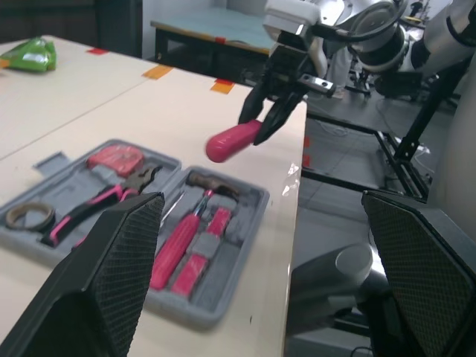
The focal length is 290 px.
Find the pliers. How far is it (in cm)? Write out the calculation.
Pixel: (114, 193)
Opposite edges: (41, 241), (160, 167)
Apparent size = √((160 − 41)² + (241 − 167)²) = 140 px
Actual size ≈ 16.4 cm
Depth = focal length × actual size / apparent size = 290 × 16.4 / 140 = 34.0 cm
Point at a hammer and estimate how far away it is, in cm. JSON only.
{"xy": [167, 259], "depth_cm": 26.4}
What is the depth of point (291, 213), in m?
0.38
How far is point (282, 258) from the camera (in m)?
0.31
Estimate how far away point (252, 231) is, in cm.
32.4
